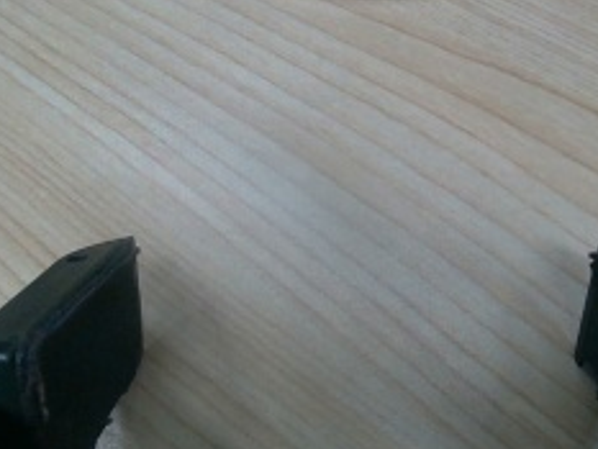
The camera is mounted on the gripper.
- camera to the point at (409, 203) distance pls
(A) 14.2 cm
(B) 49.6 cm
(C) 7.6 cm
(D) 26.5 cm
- (A)
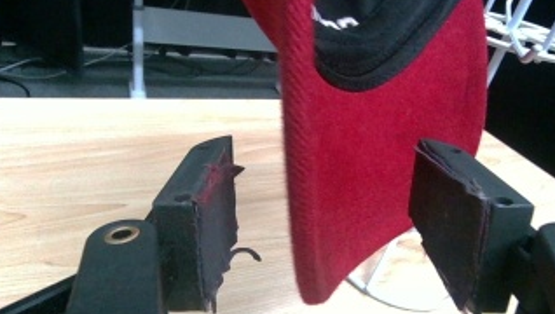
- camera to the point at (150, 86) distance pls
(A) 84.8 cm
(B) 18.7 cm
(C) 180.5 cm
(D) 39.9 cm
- (C)
